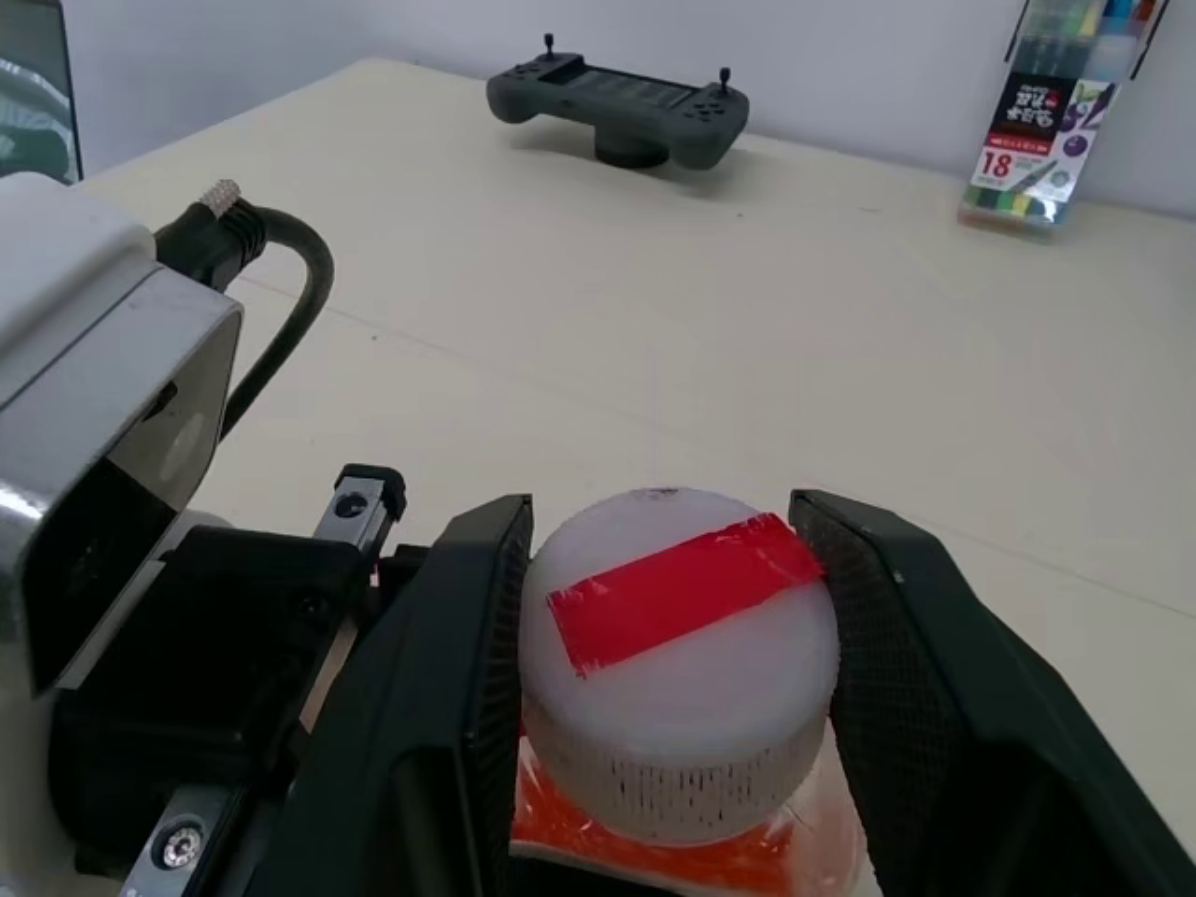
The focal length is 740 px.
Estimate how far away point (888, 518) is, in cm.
8.4
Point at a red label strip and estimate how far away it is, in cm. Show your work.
Position in the image: (686, 587)
Opposite edges: (562, 637), (799, 539)
Span in the image = √((799 − 562)² + (637 − 539)²) = 256 px
True span ≈ 3.0 cm
Depth = focal length × true span / span in the image = 740 × 3.0 / 256 = 8.7 cm
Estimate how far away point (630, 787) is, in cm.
7.6
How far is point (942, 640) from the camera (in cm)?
6.5
